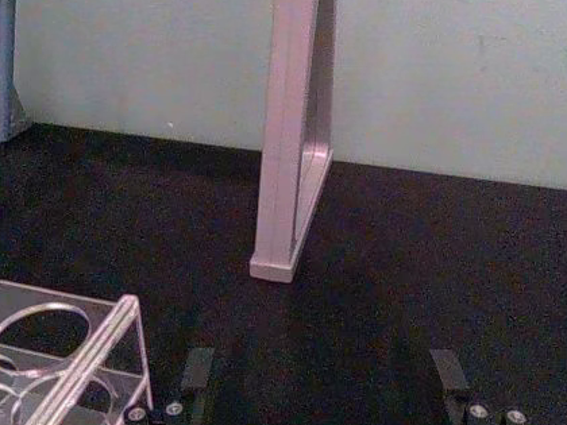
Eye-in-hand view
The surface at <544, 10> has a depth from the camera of 369 mm.
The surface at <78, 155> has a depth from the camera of 445 mm.
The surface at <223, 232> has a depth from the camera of 355 mm.
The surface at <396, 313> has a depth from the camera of 293 mm.
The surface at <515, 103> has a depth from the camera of 405 mm.
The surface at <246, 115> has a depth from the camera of 462 mm.
